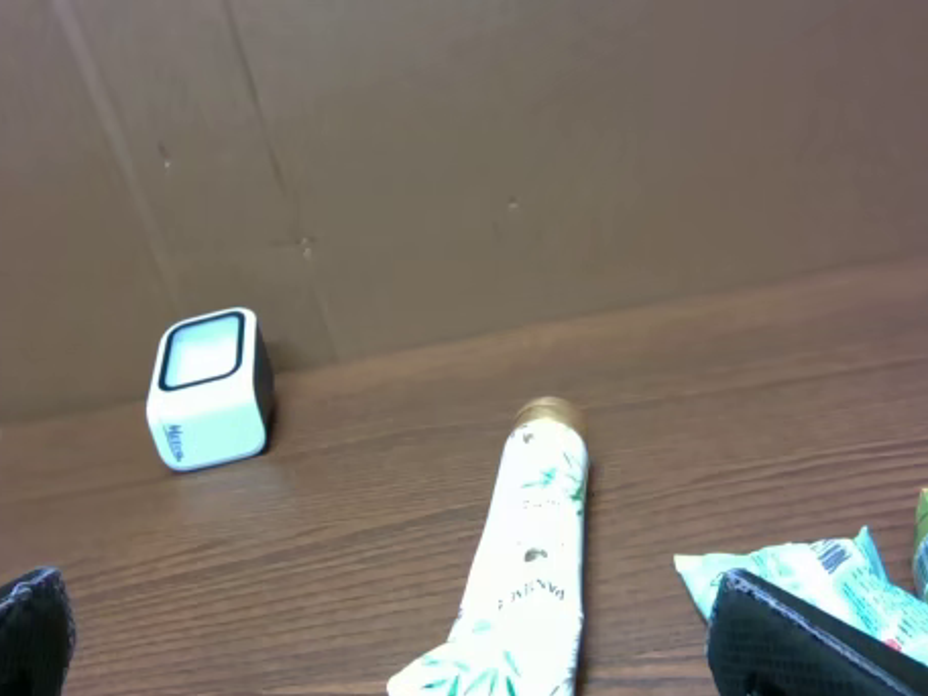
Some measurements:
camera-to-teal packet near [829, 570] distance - 27.4 cm
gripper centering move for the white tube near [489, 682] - right by 4.0 cm and down by 15.1 cm
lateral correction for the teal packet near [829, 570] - right
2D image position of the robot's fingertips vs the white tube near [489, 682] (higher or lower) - higher
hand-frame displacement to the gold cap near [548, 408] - right by 9.7 cm, down by 12.2 cm and forward by 28.6 cm
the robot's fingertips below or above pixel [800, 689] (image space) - above
